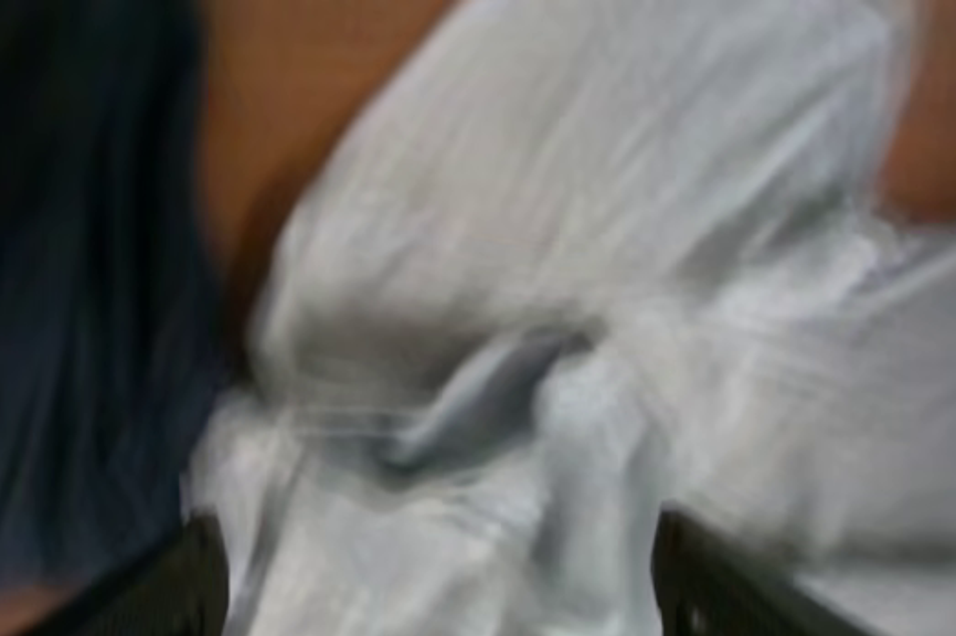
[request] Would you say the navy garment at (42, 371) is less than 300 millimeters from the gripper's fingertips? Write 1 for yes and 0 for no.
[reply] 1
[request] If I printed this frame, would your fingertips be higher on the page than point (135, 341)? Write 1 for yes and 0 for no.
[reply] 0
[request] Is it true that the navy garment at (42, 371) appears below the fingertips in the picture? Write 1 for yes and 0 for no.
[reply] 0
